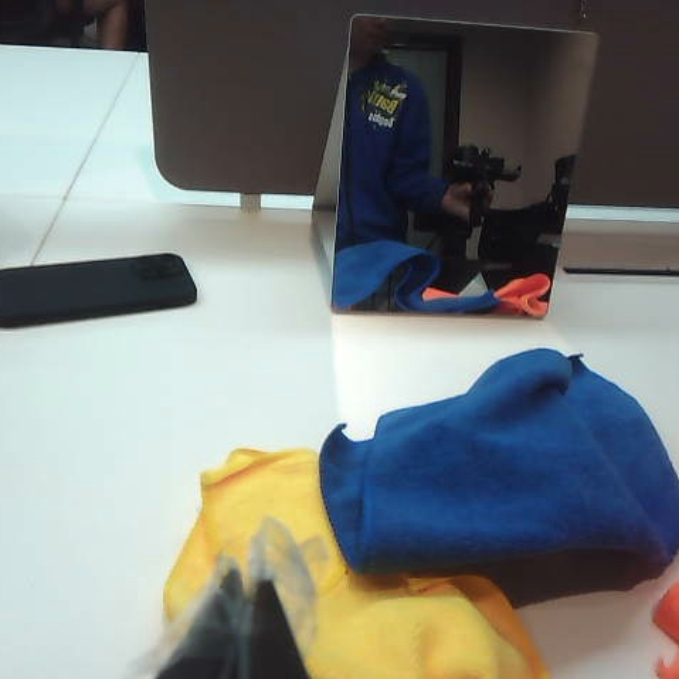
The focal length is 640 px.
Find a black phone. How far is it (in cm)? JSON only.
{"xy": [33, 295], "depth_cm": 52.8}
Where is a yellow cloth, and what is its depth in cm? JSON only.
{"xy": [386, 628], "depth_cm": 27.1}
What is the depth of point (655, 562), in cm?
33.9
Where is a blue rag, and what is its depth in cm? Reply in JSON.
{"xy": [533, 481], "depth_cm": 32.1}
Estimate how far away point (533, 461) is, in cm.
32.8
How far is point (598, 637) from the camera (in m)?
0.327
